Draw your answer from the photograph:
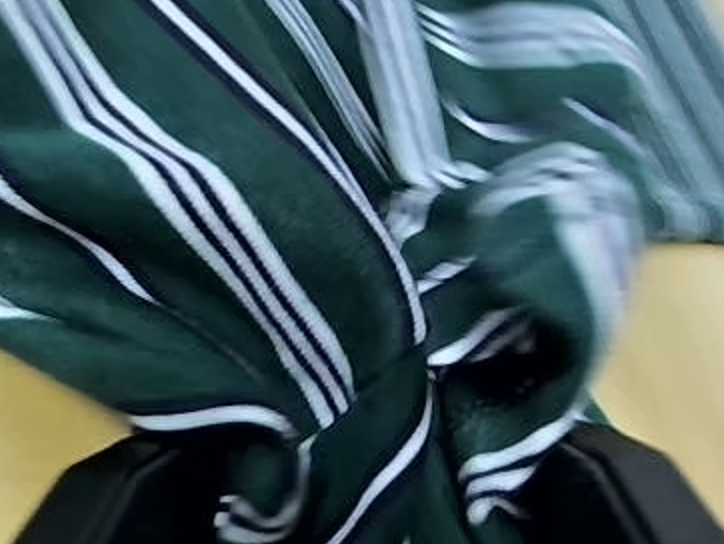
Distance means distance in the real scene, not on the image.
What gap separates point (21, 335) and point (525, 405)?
0.068 m

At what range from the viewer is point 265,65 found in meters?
0.112

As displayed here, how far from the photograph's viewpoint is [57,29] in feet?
0.336

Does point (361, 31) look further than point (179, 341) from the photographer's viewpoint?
Yes

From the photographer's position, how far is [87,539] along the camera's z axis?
61 millimetres

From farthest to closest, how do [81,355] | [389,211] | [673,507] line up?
[389,211]
[81,355]
[673,507]

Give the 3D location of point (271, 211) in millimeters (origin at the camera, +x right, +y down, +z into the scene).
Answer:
(-13, -9, 91)

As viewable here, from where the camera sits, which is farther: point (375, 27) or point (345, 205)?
point (375, 27)

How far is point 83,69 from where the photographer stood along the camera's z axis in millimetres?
100

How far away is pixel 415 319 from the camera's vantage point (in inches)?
3.65

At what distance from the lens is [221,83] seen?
10.4 centimetres

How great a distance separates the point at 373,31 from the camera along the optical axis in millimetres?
144

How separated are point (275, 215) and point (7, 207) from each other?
3.5 centimetres

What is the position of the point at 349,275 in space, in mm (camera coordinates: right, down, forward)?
(-2, 1, 92)

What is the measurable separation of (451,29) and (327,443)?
0.115 metres

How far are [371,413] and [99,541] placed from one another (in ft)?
0.125

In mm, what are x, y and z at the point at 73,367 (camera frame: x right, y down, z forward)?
(-38, 13, 81)

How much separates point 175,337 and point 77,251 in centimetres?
1.8

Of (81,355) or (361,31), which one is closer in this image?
(81,355)

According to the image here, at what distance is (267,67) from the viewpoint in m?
0.112

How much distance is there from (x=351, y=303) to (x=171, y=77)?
0.152ft

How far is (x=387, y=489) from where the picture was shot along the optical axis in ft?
0.262

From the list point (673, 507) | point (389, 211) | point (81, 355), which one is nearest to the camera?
point (673, 507)
